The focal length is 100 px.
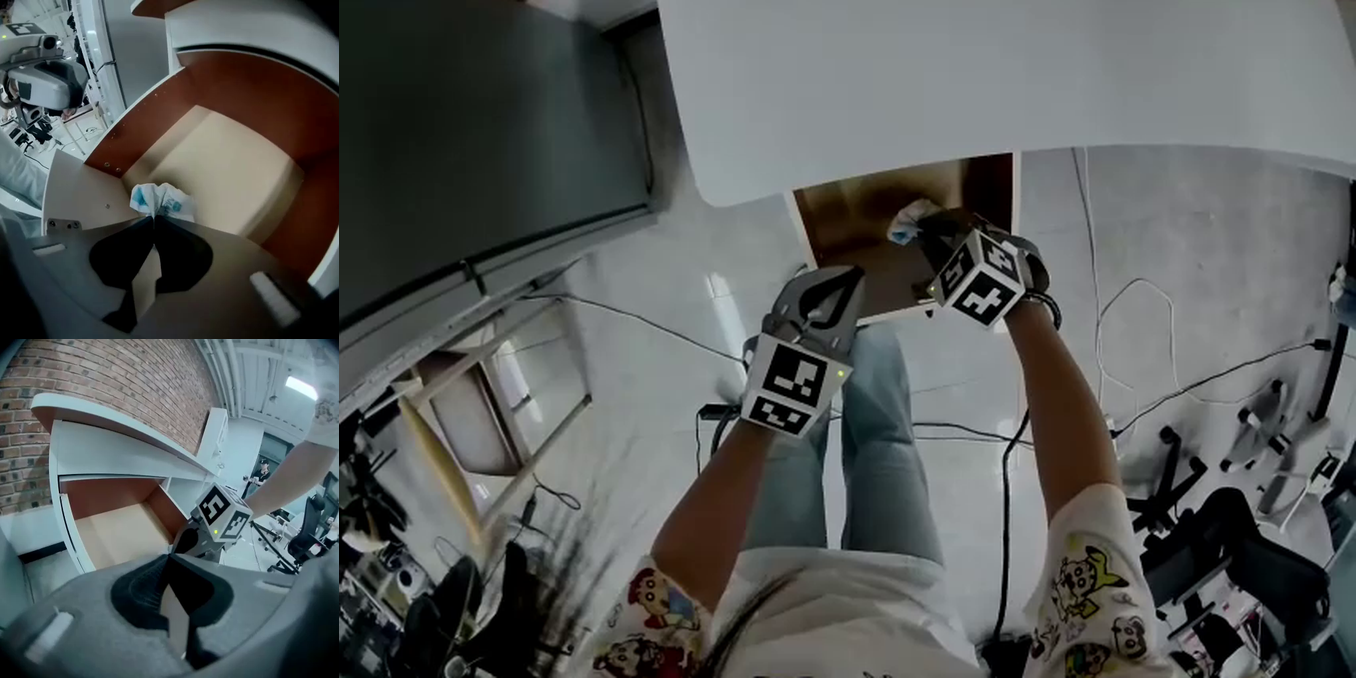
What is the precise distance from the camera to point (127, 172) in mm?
250

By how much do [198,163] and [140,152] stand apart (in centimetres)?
13.9

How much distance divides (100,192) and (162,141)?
177 mm

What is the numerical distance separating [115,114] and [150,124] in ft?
2.393

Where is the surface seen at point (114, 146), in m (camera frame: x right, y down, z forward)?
(-0.112, -0.048, 0.183)

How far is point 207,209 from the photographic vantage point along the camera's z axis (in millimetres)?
158

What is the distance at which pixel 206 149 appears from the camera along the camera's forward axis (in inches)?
7.44

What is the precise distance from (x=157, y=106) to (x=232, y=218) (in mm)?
243

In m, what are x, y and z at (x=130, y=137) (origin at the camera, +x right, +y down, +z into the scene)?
(-0.082, -0.067, 0.193)

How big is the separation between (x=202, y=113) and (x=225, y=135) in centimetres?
8.0

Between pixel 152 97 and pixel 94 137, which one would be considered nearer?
pixel 152 97

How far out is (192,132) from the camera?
0.692ft

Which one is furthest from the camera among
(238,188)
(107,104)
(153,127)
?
(107,104)

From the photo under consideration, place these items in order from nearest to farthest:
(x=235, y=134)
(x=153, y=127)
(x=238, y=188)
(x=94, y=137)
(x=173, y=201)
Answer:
(x=173, y=201)
(x=238, y=188)
(x=235, y=134)
(x=153, y=127)
(x=94, y=137)

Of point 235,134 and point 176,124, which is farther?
point 176,124

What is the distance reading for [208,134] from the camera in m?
0.196

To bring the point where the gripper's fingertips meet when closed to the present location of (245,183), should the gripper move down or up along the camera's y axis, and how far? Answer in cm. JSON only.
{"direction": "up", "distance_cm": 2.9}

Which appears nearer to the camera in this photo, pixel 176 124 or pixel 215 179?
pixel 215 179

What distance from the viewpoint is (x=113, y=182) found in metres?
0.214

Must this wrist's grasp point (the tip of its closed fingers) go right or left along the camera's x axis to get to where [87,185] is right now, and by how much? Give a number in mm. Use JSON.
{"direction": "left", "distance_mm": 122}

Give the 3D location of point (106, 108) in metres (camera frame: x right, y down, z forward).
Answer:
(-0.688, -0.687, 0.869)

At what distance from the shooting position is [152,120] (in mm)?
197

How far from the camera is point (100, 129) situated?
117.7cm

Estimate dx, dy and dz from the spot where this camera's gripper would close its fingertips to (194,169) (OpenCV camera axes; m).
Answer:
(0.069, -0.051, 0.082)

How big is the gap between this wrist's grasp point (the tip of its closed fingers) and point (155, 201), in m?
0.019

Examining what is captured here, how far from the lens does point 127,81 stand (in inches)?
16.64

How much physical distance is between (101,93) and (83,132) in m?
0.765
